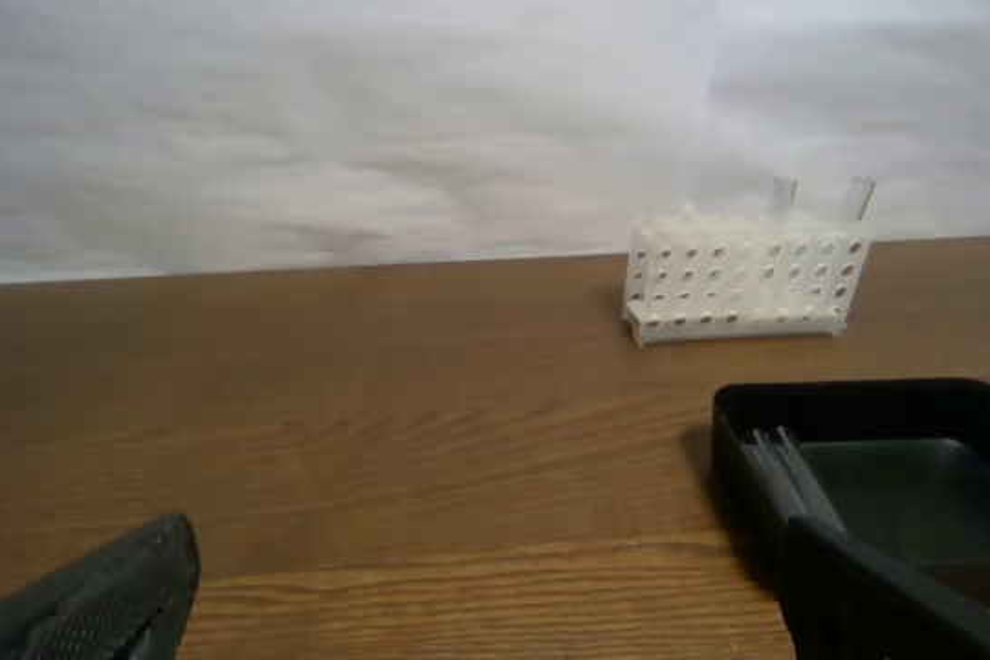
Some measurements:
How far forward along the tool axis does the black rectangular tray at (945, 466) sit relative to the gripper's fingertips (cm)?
approx. 23 cm
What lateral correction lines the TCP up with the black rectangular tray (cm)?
right by 27 cm
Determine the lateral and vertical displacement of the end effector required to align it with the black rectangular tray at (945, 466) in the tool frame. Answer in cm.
right by 27 cm; down by 16 cm
